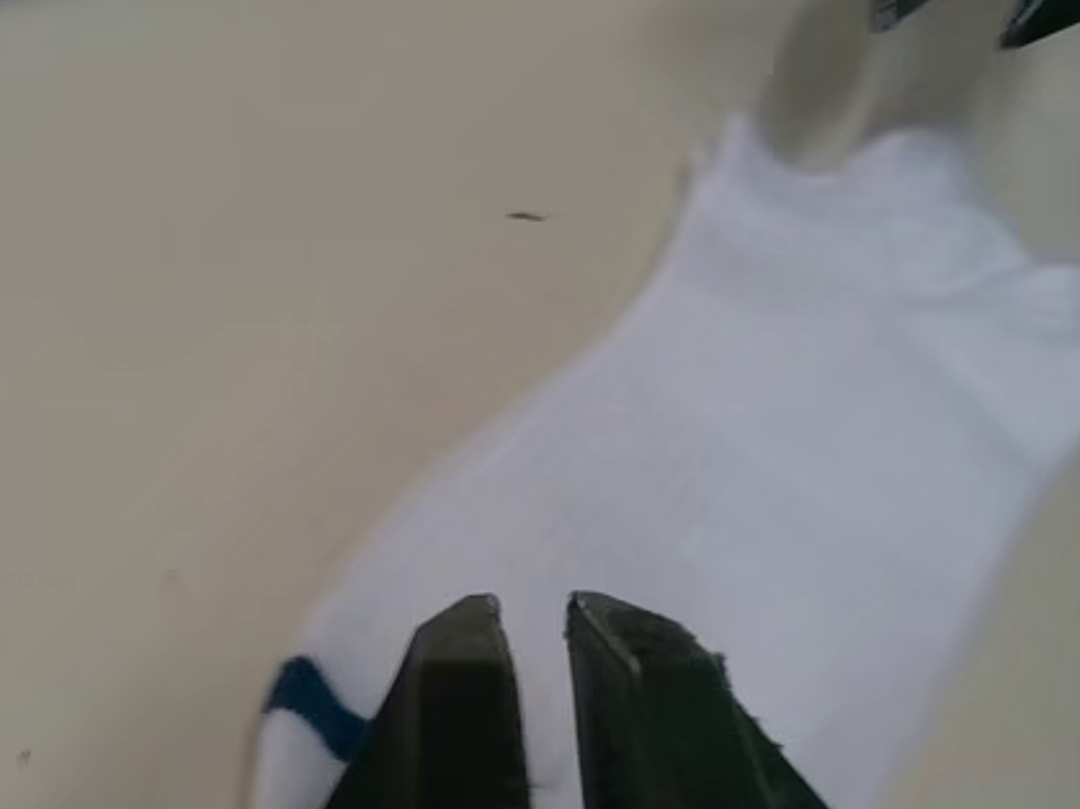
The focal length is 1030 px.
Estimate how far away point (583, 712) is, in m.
0.083
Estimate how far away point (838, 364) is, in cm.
19.5
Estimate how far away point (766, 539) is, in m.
0.165
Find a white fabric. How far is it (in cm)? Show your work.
Pixel: (795, 462)
Edge pixels: (526, 399), (913, 743)
Span in the image = √((913 - 526)² + (743 - 399)²) = 518 px
Actual span ≈ 8.2 cm
Depth = focal length · actual span / span in the image = 1030 · 8.2 / 518 = 16.3 cm
